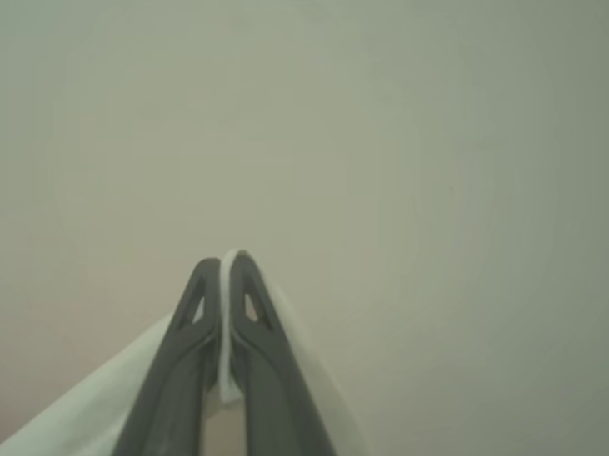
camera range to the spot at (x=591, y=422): 340 millimeters
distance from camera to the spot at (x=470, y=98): 306 millimeters
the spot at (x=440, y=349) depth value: 335 millimeters
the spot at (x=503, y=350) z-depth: 333 millimeters
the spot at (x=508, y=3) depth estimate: 291 millimeters
